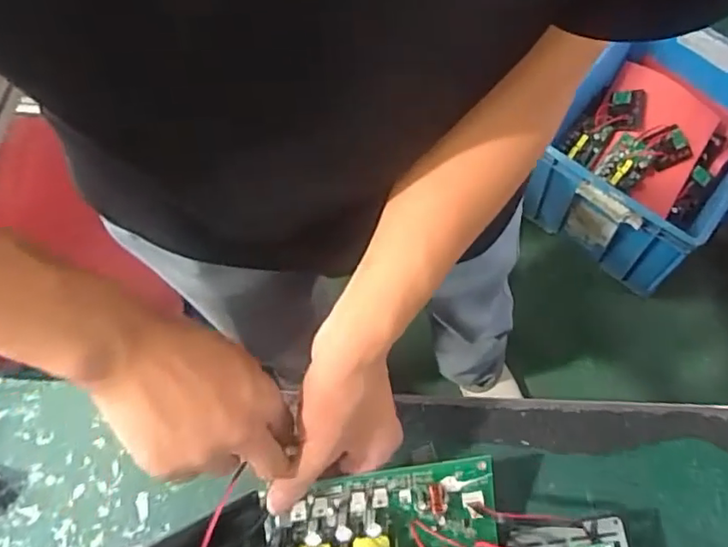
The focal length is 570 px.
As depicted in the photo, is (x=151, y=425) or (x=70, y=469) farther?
(x=70, y=469)

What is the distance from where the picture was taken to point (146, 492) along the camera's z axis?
1.547 feet

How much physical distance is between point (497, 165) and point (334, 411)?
0.177m

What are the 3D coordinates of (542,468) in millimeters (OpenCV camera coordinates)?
(144, 154, 439)

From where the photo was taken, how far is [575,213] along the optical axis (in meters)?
1.171

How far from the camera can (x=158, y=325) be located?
33.9 cm

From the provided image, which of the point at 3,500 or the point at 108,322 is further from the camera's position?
the point at 3,500

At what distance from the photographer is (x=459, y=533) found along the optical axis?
0.404 meters

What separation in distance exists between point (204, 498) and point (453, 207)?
298 mm

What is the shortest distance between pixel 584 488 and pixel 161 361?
1.050ft

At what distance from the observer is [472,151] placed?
0.997ft

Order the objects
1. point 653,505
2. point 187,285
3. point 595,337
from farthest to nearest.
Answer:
1. point 595,337
2. point 187,285
3. point 653,505

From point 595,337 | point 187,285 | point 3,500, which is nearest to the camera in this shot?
point 3,500

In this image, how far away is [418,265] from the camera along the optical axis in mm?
334

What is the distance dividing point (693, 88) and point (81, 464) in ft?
4.521

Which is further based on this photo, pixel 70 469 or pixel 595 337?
pixel 595 337

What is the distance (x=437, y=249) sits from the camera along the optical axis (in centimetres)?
32.9

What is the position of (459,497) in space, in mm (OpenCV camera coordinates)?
(70, 157, 401)

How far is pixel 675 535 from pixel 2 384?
54.3 cm

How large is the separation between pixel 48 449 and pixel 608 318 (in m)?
1.050

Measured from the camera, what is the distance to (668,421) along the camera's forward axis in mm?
444

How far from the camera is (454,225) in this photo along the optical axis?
1.058 ft

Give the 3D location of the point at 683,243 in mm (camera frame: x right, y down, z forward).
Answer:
(597, -54, 967)
